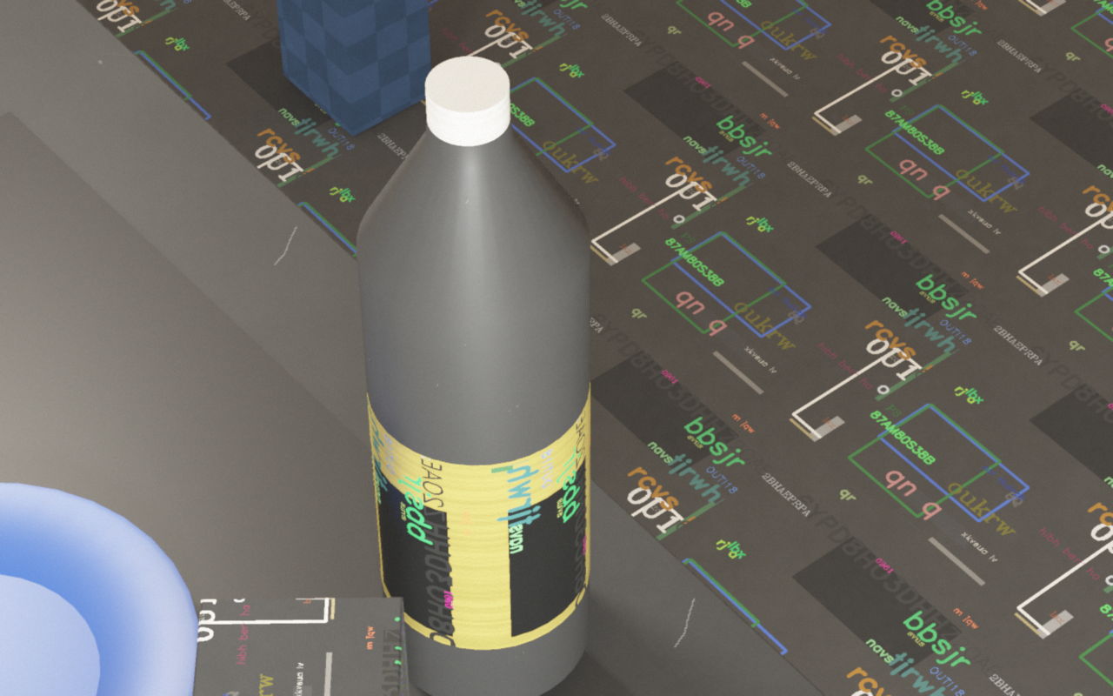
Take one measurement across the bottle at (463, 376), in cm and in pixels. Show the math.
Physical size ≈ 8.6 cm
Opposite edges: (366, 376), (589, 376)
Apparent size = 589 − 366 = 223 px
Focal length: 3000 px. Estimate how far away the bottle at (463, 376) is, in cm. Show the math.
Depth = focal length × physical size ÷ apparent size = 3000 × 8.6 ÷ 223 = 115.7 cm
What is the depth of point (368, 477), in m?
1.353
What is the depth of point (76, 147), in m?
1.506
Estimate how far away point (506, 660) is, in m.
1.243
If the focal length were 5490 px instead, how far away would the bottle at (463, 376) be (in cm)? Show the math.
Depth = focal length × physical size ÷ apparent size = 5490 × 8.6 ÷ 223 = 211.7 cm
